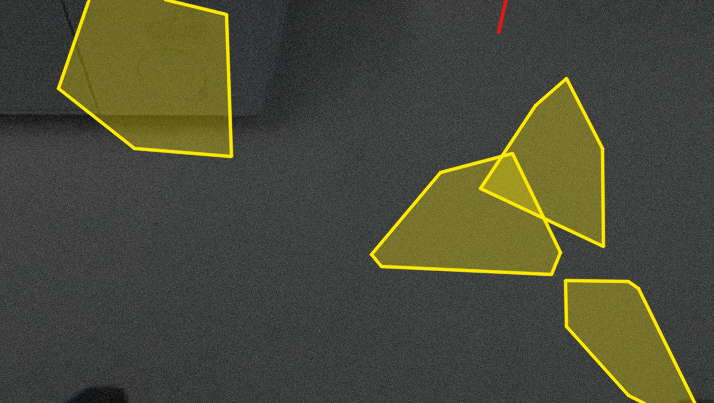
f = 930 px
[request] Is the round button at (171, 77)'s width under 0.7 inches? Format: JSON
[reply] {"estimate": false}
